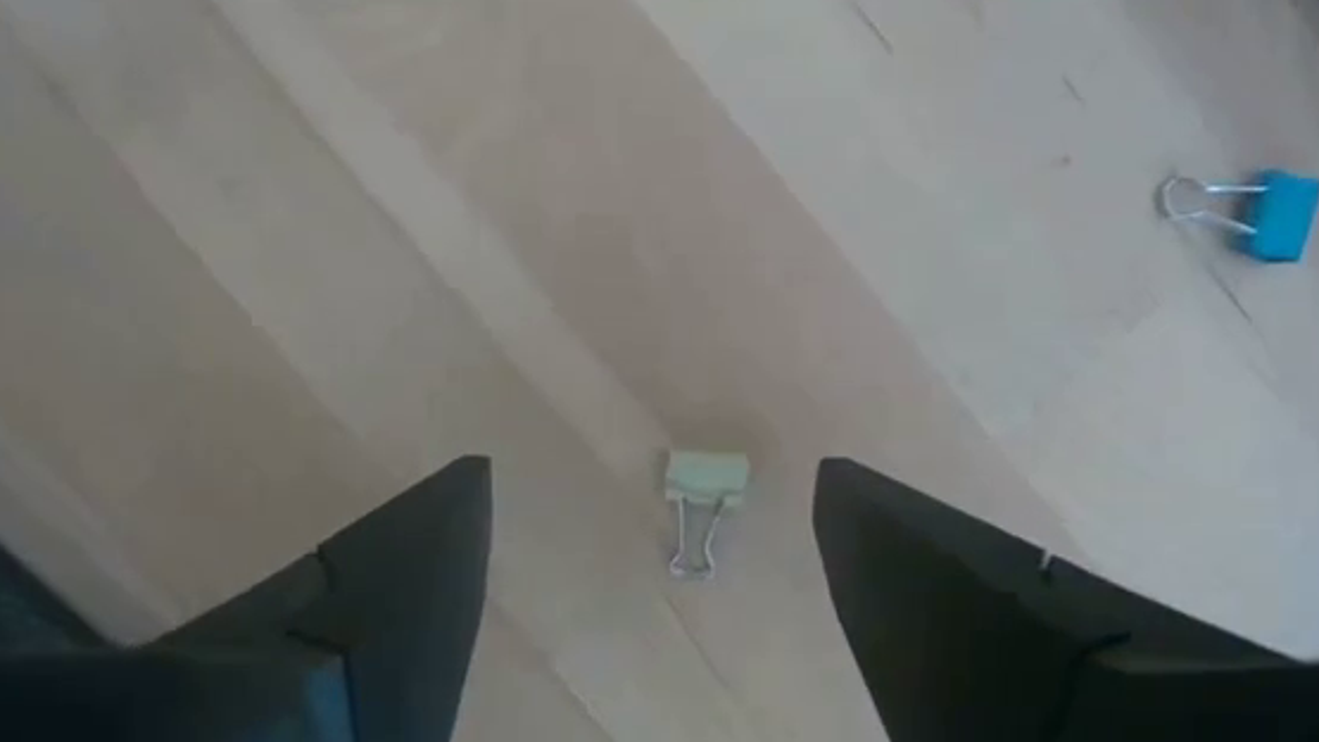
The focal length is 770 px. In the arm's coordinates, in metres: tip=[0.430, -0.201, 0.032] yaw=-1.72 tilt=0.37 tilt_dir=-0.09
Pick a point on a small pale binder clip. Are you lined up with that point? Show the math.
Small pale binder clip: at (707, 474)
Spot straight below the gripper: (652, 466)
Gap right in the picture ≈ 0.010 m
Gap up in the picture ≈ -0.001 m
Picture right, in the arm's axes = (cos(yaw), sin(yaw)) = (cos(-1.72), sin(-1.72)) = (-0.149, -0.989)
Picture up, in the arm's axes = (-sin(yaw), cos(yaw)) = (0.989, -0.149)
Move = gap right * picture right + gap up * picture up = 0.010 * (-0.149, -0.989) + (-0.001) * (0.989, -0.149) = (-0.002, -0.010) m
New position = tip + move = (0.430, -0.201) + (-0.002, -0.010) = (0.428, -0.211) m
Length of the move = sqrt((-0.002)^2 + (-0.010)^2) = 0.010 m
Lined up (within 0.02 m)? 0.010 < 0.02, so yes
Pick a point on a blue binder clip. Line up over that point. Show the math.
Blue binder clip: at (1248, 215)
Spot straight below the gripper: (652, 466)
Gap right in the picture ≈ 0.113 m
Gap up in the picture ≈ 0.048 m
Picture right, in the arm's axes = (cos(yaw), sin(yaw)) = (cos(-1.72), sin(-1.72)) = (-0.149, -0.989)
Picture up, in the arm's axes = (-sin(yaw), cos(yaw)) = (0.989, -0.149)
Move = gap right * picture right + gap up * picture up = 0.113 * (-0.149, -0.989) + 0.048 * (0.989, -0.149) = (0.031, -0.119) m
New position = tip + move = (0.430, -0.201) + (0.031, -0.119) = (0.461, -0.320) m
Length of the move = sqrt(0.031^2 + (-0.119)^2) = 0.123 m
Lined up before moving (within 0.02 m)? 0.123 >= 0.02, so no
